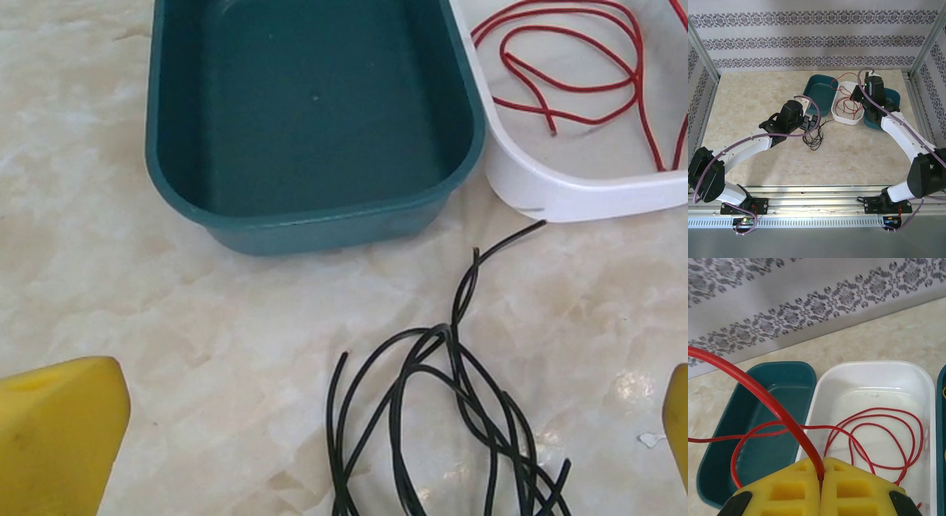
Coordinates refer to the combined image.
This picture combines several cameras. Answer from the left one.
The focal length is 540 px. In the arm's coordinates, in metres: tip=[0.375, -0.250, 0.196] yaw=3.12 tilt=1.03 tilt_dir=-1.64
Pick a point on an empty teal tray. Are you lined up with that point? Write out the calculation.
Empty teal tray: at (319, 221)
Where the gripper would land, going straight down: (366, 479)
Gap right in the picture ≈ -0.026 m
Gap up in the picture ≈ 0.096 m
Picture right, in the arm's axes = (cos(yaw), sin(yaw)) = (cos(3.12), sin(3.12)) = (-1.000, 0.022)
Picture up, in the arm's axes = (-sin(yaw), cos(yaw)) = (-0.022, -1.000)
Move = gap right × picture right + gap up × picture up = -0.026 × (-1.000, 0.022) + 0.096 × (-0.022, -1.000) = (0.024, -0.097) m
Goal = tip + move = (0.375, -0.250) + (0.024, -0.097) = (0.399, -0.347) m
Distance to move = √(0.024² + (-0.097)²) = 0.100 m
Lined up (within 0.02 m)? 0.100 ≥ 0.02, so no
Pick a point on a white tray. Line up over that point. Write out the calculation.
White tray: at (606, 192)
Where the gripper would land, going straight down: (366, 479)
Gap right in the picture ≈ 0.109 m
Gap up in the picture ≈ 0.116 m
Picture right, in the arm's axes = (cos(yaw), sin(yaw)) = (cos(3.12), sin(3.12)) = (-1.000, 0.022)
Picture up, in the arm's axes = (-sin(yaw), cos(yaw)) = (-0.022, -1.000)
Move = gap right × picture right + gap up × picture up = 0.109 × (-1.000, 0.022) + 0.116 × (-0.022, -1.000) = (-0.112, -0.114) m
Goal = tip + move = (0.375, -0.250) + (-0.112, -0.114) = (0.263, -0.364) m
Distance to move = √((-0.112)² + (-0.114)²) = 0.160 m
Lined up to begin with (within 0.02 m)? 0.160 ≥ 0.02, so no
